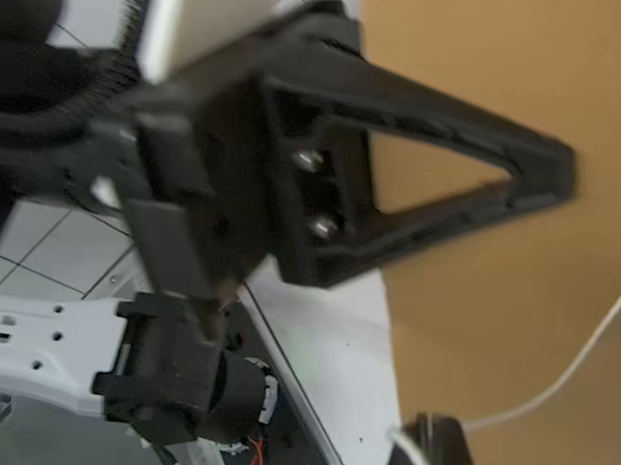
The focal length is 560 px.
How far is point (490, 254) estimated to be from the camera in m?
0.164

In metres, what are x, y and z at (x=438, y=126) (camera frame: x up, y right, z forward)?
(0.026, 0.034, 0.141)

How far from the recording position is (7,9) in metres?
0.178

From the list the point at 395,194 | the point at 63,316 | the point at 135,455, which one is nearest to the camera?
the point at 395,194

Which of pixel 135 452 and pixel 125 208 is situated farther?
pixel 135 452

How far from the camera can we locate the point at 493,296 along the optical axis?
17.2cm

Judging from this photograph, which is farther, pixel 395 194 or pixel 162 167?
pixel 395 194

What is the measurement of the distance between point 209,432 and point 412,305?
1.071 feet

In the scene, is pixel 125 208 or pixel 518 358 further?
pixel 518 358

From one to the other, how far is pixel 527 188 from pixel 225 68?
86 mm

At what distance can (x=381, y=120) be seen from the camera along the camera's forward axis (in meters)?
0.145

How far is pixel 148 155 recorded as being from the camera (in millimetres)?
142

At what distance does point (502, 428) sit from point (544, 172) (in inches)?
4.22

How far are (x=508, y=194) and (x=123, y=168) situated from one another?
3.84 inches

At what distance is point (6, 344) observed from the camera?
429mm

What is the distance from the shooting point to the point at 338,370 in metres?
0.505

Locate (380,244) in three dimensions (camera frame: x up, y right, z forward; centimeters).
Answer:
(-0.3, 2.2, 16.7)

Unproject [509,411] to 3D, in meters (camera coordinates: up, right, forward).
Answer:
(-0.059, 0.072, 0.201)

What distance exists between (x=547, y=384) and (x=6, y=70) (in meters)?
0.192

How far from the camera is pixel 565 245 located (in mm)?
151

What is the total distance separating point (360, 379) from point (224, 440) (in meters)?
0.113

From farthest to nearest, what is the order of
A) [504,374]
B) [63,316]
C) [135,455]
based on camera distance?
[135,455] > [63,316] > [504,374]

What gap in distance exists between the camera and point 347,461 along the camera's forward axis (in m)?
0.463
